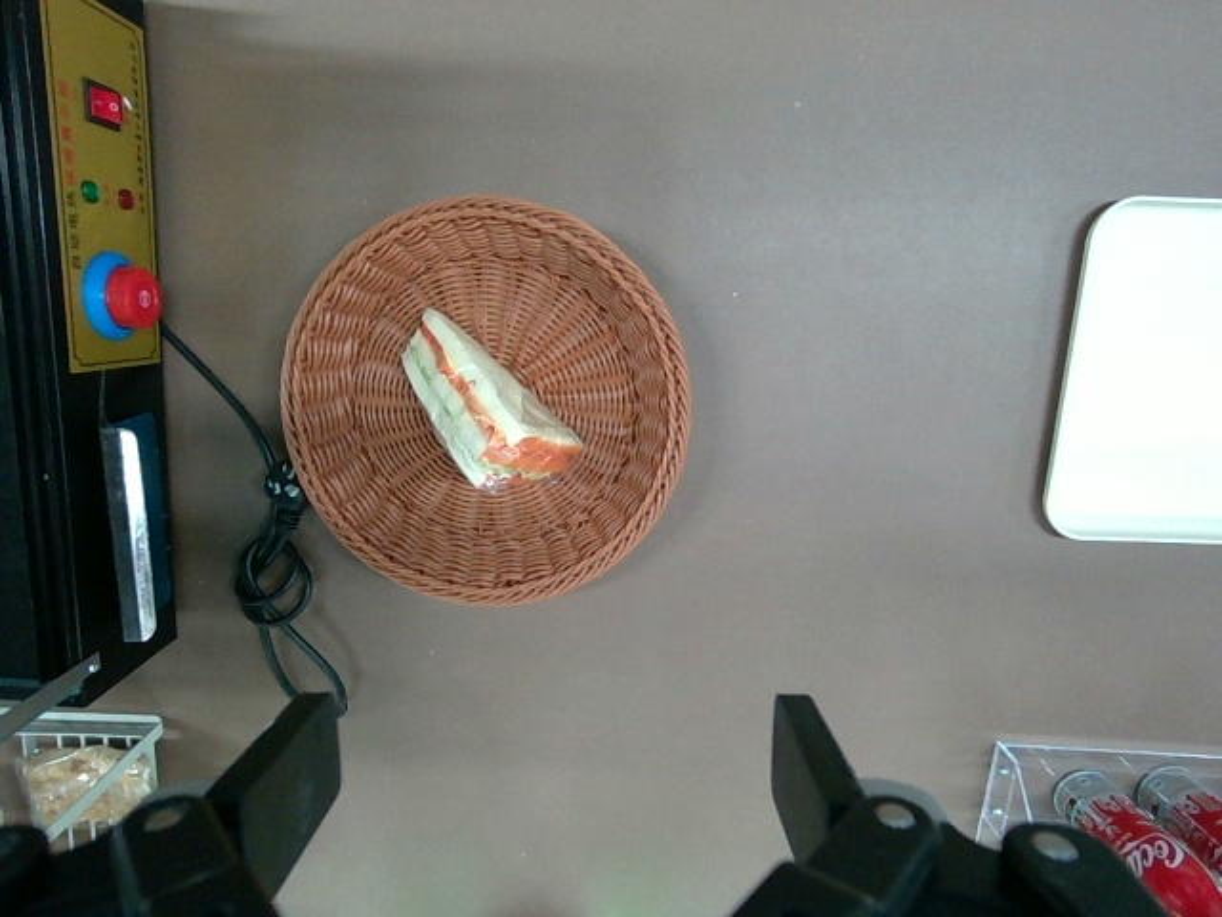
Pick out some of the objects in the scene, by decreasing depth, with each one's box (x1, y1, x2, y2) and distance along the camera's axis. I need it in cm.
- white wire basket: [976, 741, 1222, 848], 65.0 cm
- red soda can: [1054, 772, 1222, 917], 62.8 cm
- white wire basket: [11, 711, 164, 848], 61.7 cm
- black power cord: [160, 323, 349, 716], 61.0 cm
- white rectangular tray: [1044, 197, 1222, 543], 58.7 cm
- round wicker basket: [281, 197, 691, 604], 54.9 cm
- wrapped sandwich: [403, 309, 582, 491], 46.3 cm

